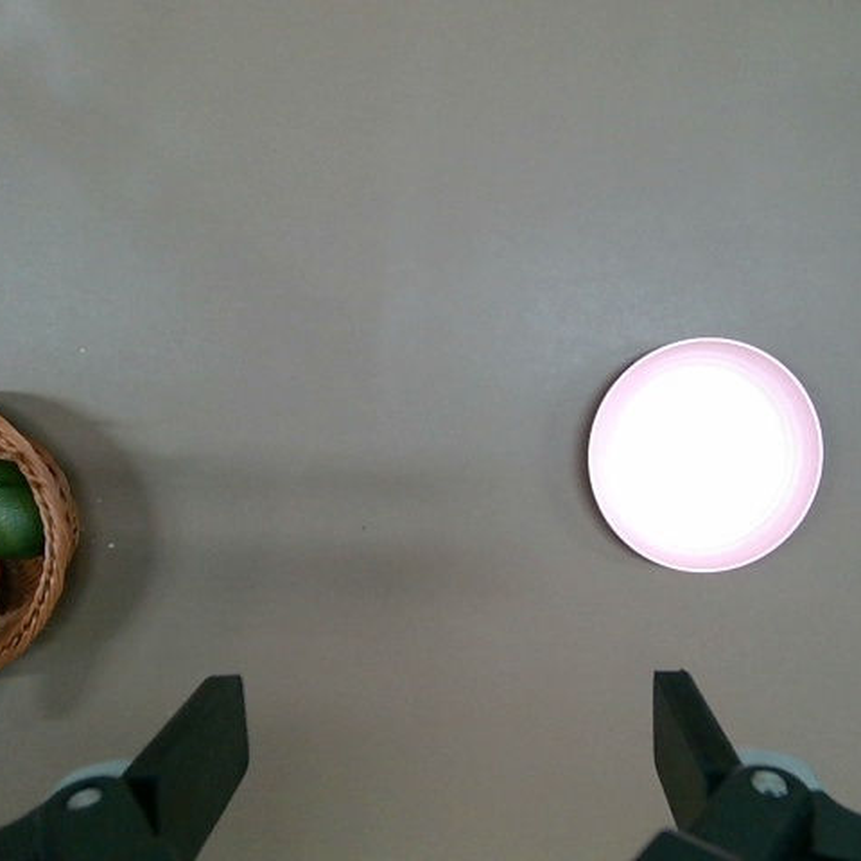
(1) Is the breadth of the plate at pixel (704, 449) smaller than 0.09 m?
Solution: No
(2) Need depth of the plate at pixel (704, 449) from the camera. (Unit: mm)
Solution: 593
